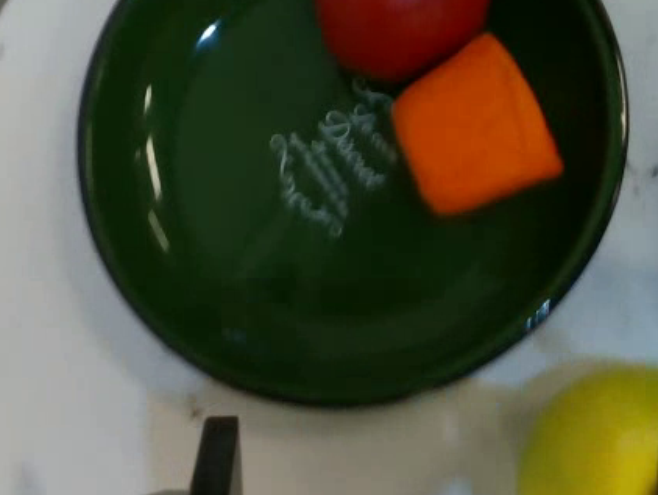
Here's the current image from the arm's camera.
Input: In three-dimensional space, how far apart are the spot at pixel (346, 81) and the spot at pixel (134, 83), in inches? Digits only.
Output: 3.7
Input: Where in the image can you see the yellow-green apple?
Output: (591, 483)
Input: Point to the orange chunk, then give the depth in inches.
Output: (477, 127), 13.9 inches
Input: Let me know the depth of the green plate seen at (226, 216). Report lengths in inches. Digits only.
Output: 16.5
